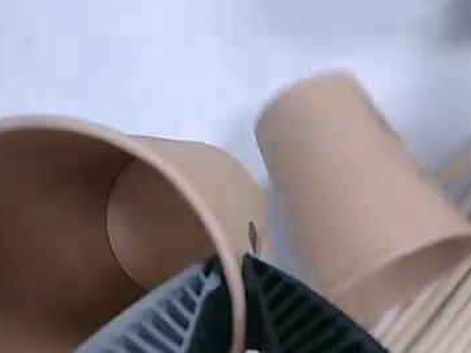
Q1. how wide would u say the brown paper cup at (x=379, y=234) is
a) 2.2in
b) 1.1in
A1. a) 2.2in

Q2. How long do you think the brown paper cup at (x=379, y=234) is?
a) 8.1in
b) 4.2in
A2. b) 4.2in

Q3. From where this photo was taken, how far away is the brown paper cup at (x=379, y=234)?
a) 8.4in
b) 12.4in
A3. a) 8.4in

